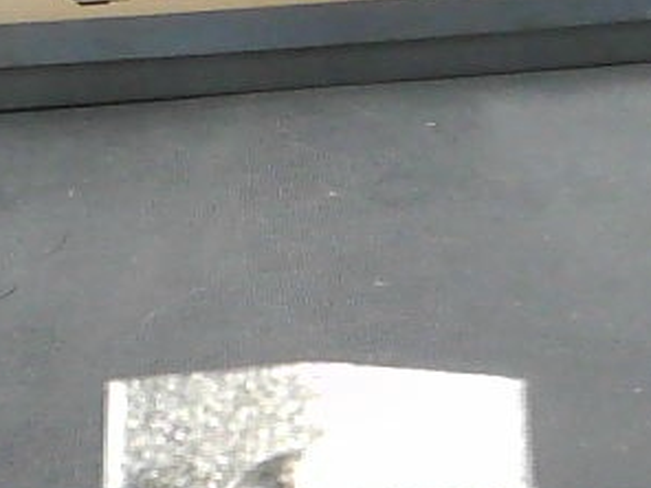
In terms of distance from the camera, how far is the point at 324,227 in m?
0.778

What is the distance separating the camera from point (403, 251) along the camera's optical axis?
747 mm

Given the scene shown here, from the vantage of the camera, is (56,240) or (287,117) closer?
(56,240)

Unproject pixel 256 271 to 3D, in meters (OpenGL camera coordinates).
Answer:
(-0.047, -0.019, -0.733)

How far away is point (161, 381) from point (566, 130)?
80.9cm

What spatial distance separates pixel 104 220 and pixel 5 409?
20.6cm

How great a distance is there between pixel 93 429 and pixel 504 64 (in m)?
0.512

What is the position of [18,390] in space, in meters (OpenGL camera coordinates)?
(-0.183, -0.087, -0.643)

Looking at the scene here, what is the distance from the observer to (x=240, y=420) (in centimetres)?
10.2

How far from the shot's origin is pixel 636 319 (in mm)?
678

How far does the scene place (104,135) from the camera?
35.78 inches

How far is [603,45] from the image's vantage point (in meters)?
0.944

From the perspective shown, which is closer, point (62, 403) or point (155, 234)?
point (62, 403)

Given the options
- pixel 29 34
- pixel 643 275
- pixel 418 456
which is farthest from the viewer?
pixel 29 34

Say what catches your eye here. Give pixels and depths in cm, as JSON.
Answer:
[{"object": "flat textured metal handle", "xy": [317, 434], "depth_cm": 10.0}]

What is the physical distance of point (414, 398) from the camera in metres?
0.107

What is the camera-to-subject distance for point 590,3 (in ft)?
3.036

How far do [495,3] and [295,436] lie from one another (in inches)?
33.51
